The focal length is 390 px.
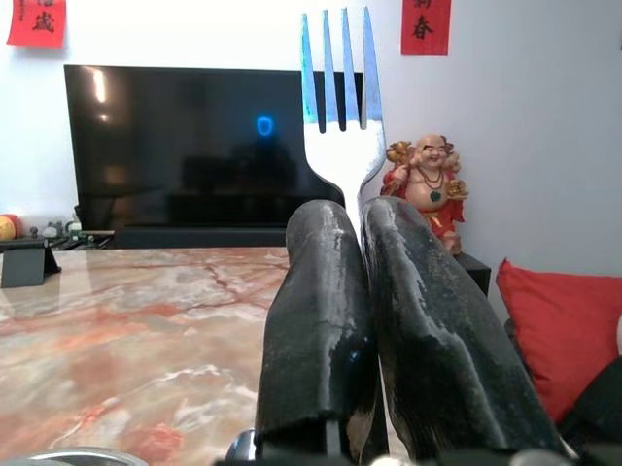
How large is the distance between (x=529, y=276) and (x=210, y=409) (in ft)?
2.741

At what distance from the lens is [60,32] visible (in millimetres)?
1427

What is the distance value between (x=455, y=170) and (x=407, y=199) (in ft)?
0.852

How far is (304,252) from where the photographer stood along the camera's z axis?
0.243 feet

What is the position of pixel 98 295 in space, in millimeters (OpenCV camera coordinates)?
(-344, 108, 620)

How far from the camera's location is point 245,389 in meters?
0.380

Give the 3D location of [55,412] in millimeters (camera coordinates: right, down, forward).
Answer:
(-234, 168, 349)

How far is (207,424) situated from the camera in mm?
334

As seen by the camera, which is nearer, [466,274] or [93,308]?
[466,274]

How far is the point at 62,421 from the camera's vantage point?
0.337 m

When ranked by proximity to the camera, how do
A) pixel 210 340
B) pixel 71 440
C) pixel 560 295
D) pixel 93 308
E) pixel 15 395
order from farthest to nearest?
pixel 560 295
pixel 93 308
pixel 210 340
pixel 15 395
pixel 71 440

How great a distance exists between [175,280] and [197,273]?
0.051 meters

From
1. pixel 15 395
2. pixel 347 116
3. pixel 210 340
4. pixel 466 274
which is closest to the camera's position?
pixel 466 274

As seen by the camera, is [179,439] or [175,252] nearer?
[179,439]

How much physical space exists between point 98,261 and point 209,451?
636mm

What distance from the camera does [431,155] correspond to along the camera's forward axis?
4.677ft

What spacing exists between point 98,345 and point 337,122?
18.73 inches

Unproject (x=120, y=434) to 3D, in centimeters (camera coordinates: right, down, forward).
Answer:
(-16.0, 17.3, 32.2)

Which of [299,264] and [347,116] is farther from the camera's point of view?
[347,116]

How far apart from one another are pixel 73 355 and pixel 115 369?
0.228 feet

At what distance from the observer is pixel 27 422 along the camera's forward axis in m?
0.336

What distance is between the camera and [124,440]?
1.036ft

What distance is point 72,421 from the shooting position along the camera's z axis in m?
0.337
